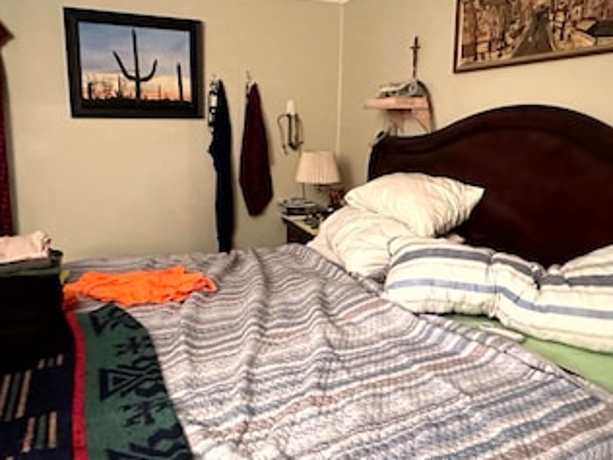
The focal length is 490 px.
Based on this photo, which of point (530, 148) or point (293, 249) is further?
point (293, 249)

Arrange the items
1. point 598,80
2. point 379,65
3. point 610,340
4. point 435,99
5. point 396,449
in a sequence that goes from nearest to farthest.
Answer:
point 396,449 → point 610,340 → point 598,80 → point 435,99 → point 379,65

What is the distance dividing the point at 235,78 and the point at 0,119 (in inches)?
56.7

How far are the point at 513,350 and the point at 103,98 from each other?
287 cm

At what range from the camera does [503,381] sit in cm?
130

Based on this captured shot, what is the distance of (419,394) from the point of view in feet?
4.11

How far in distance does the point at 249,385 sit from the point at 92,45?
2.67 m

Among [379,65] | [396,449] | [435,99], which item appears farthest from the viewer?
[379,65]

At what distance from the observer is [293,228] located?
3400mm

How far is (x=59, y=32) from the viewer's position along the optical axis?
3052 millimetres

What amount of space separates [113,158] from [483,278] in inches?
102

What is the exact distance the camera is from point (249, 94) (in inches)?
138

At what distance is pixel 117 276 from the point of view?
7.03 feet

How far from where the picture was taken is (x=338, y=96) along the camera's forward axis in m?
3.75

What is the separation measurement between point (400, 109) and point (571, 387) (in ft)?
6.56

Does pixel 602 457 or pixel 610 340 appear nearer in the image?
pixel 602 457

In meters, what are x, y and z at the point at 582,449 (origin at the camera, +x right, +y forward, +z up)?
(0.61, 1.04, -0.48)

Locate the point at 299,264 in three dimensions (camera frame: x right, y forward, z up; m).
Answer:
(-0.02, 2.44, -0.17)

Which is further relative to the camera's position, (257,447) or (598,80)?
(598,80)

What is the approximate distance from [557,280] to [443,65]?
1.53m

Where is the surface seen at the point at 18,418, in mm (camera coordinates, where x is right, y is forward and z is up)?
(-646, 1167, -425)

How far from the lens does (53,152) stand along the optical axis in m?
3.17

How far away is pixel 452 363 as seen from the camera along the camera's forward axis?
4.61 ft
